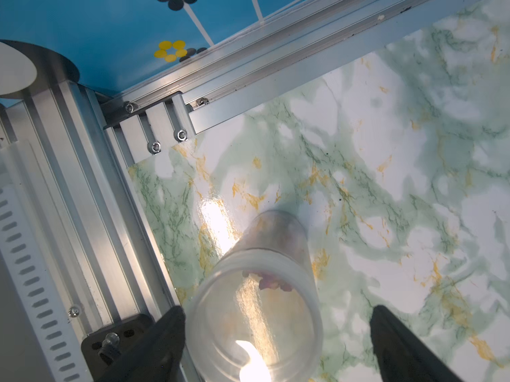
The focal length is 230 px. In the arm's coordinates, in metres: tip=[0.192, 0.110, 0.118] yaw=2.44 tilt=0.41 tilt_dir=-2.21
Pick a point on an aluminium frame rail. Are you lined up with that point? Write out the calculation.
Aluminium frame rail: pixel (135, 210)
Going straight down, the gripper lands at: (276, 239)
Offset right in the picture: about -0.139 m
Offset up in the picture: about 0.025 m
Picture right, in the arm's axes = (cos(yaw), sin(yaw)) = (cos(2.44), sin(2.44)) = (-0.764, 0.645)
Picture up, in the arm's axes = (-sin(yaw), cos(yaw)) = (-0.645, -0.764)
Move = offset right * picture right + offset up * picture up = -0.139 * (-0.764, 0.645) + 0.025 * (-0.645, -0.764) = (0.090, -0.109) m
Target = tip + move = (0.192, 0.110) + (0.090, -0.109) = (0.282, 0.001) m
Distance to move = sqrt(0.090^2 + (-0.109)^2) = 0.141 m
Lined up (within 0.02 m)? 0.141 >= 0.02, so no
